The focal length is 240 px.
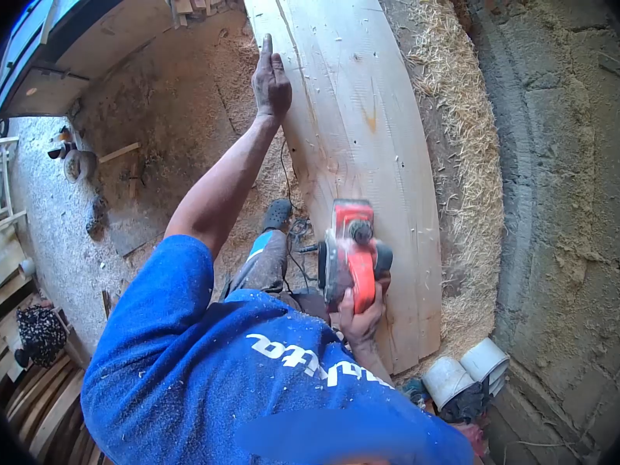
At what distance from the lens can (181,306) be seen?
19.4 centimetres

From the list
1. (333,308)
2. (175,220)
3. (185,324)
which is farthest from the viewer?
(333,308)

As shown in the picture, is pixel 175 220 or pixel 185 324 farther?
pixel 175 220

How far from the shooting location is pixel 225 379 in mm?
164

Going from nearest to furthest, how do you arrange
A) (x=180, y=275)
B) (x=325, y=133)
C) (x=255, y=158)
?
(x=180, y=275)
(x=255, y=158)
(x=325, y=133)

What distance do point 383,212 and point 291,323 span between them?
0.316 meters

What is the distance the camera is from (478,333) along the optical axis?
0.723 meters

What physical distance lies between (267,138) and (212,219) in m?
0.170

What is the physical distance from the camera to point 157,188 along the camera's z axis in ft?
3.863

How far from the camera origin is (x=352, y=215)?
45.3cm

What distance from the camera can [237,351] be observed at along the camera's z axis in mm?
206

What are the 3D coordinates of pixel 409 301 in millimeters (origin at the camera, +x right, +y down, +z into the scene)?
(273, 190, 595)

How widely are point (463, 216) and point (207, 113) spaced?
1.264 metres

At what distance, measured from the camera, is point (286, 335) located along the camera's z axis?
28.2 cm

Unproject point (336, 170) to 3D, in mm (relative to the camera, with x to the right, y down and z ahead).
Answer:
(53, -125, 468)

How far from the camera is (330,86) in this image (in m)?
0.412

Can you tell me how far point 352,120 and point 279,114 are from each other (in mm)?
155

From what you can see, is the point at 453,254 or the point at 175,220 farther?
the point at 453,254

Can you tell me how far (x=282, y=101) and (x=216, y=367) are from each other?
0.394 metres

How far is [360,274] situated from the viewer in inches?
15.58

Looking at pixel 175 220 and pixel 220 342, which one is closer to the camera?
pixel 220 342

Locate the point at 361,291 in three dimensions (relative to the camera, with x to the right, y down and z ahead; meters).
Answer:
(0.086, 0.099, 0.386)

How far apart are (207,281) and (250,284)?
1.208ft
